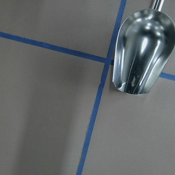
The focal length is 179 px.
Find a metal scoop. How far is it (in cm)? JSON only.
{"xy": [144, 55], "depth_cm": 30.6}
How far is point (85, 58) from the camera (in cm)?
33.6
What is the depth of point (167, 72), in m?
0.333
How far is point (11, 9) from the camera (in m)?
0.340
